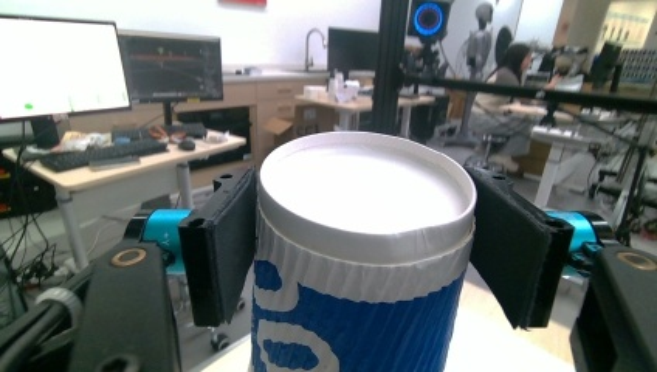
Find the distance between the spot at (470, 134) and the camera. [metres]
4.506
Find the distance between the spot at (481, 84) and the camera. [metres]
1.132
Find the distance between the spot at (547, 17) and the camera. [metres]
5.559
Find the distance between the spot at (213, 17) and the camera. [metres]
2.858
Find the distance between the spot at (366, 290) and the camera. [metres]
0.074
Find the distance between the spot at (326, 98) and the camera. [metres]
2.382
